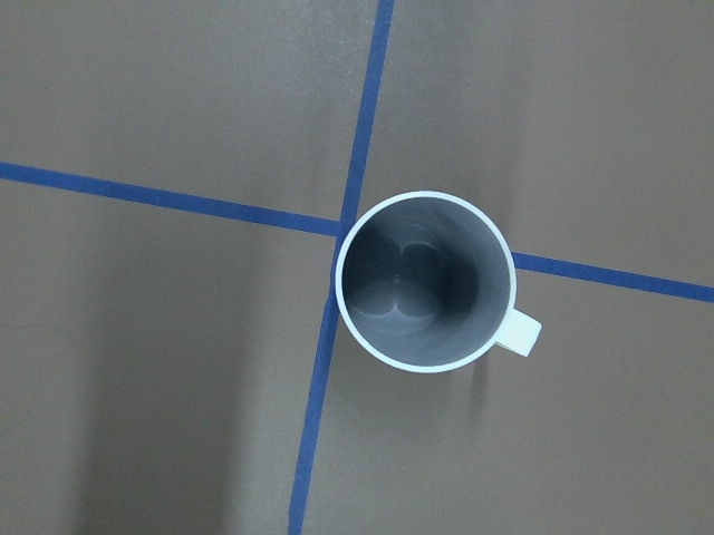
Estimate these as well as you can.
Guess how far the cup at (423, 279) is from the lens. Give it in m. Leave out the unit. 0.323
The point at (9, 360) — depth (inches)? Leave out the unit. 12.2
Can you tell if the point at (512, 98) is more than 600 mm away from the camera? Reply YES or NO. NO.
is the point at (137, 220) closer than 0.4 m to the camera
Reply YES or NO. YES.
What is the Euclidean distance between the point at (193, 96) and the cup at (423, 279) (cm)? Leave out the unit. 18.2
